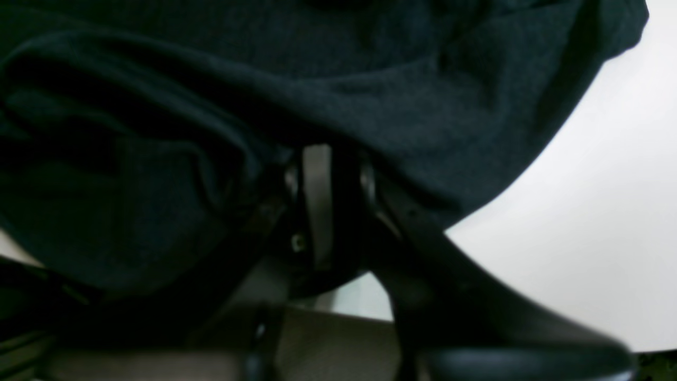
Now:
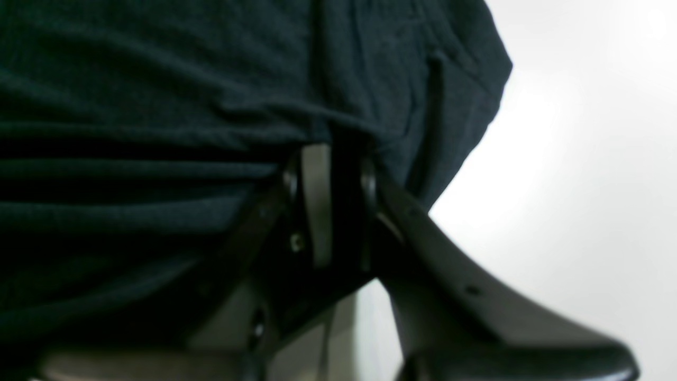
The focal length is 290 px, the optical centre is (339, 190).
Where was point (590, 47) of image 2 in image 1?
out of view
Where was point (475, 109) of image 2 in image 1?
out of view
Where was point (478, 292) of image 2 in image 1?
on the gripper
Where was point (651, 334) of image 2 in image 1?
out of view
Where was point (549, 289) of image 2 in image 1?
out of view
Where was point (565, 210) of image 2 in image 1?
out of view
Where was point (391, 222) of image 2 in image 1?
on the gripper
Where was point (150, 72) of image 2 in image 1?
out of view
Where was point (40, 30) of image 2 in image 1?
out of view
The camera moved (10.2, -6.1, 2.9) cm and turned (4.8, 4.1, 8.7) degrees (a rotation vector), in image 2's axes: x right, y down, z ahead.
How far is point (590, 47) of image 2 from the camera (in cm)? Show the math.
Same point in image 1: out of view, so can't triangulate
Depth by eye: about 14.3 cm
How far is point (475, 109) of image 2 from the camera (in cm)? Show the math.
Same point in image 1: out of view, so can't triangulate
Depth by eye: about 12.1 cm
